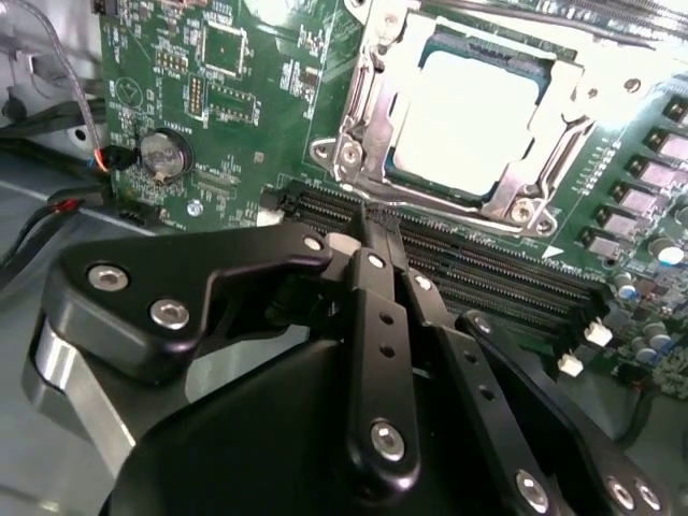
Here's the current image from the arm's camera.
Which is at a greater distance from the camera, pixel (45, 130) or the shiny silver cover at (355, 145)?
pixel (45, 130)
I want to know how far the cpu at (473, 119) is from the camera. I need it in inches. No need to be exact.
6 in
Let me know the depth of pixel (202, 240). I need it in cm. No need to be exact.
9 cm
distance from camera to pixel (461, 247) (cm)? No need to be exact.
18 cm
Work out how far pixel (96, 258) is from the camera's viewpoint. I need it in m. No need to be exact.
0.08 m
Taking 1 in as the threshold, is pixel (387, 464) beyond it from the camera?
yes
